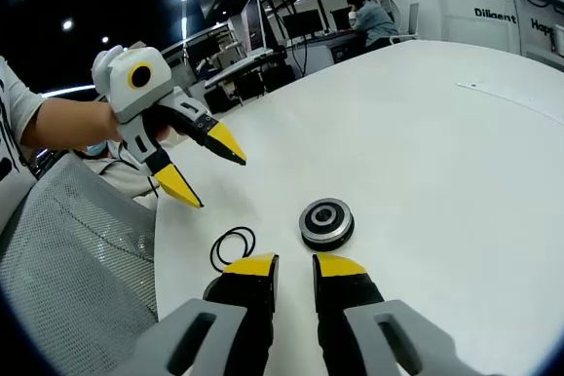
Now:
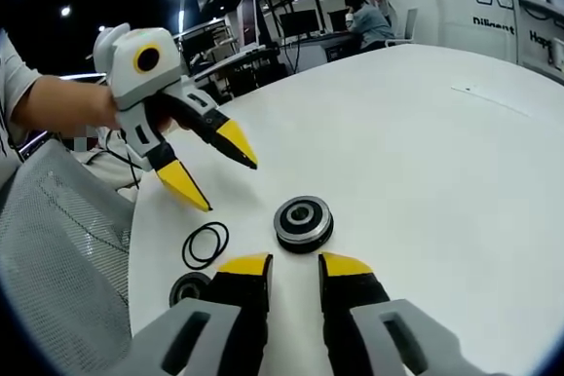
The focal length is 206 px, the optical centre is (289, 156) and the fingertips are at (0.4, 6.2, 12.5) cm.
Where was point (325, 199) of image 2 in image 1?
[345, 200]
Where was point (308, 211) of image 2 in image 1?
[330, 213]
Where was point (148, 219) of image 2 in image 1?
[171, 225]
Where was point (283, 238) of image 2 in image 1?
[309, 238]
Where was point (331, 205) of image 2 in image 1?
[350, 205]
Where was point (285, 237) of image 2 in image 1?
[310, 237]
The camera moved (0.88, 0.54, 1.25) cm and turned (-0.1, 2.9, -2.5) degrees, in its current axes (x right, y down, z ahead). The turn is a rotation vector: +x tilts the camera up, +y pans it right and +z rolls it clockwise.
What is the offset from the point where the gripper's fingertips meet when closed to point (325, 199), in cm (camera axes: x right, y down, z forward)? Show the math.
Match in image 1: (345, 200)
Lens distortion: small
With the camera's turn undone = (345, 200) rotated by (0.1, -2.9, 2.5) degrees = (332, 201)
Disparity in x = 332 - 325 = 7 px, too small to triangulate
Estimated depth ≈ 17.4 cm
Right of the camera = (x - centre x) × depth / focal length = (325 - 289) × 17.4 / 206 = 3.0 cm
Down from the camera = (y - centre y) × depth / focal length = (199 - 156) × 17.4 / 206 = 3.6 cm
Offset = (right, down, depth) - fingertips = (3.0, 3.6, 17.4) - (0.4, 6.2, 12.5) = (2.6, -2.6, 4.9) cm
Would the fingertips close on that exact spot? no
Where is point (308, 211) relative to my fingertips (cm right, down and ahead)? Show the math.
Match in image 1: (330, 213)
Lens distortion: small
With the camera's turn undone = (330, 213) rotated by (0.1, -2.9, 2.5) degrees = (317, 214)
Disparity in x = 317 - 308 = 9 px, too small to triangulate
Estimated depth ≈ 14.3 cm
Right of the camera ≈ 1.3 cm
Down from the camera ≈ 4.0 cm
Offset = (right, down, depth) - fingertips = (1.3, 4.0, 14.3) - (0.4, 6.2, 12.5) = (0.9, -2.2, 1.8) cm
Would the fingertips close on that exact spot? no
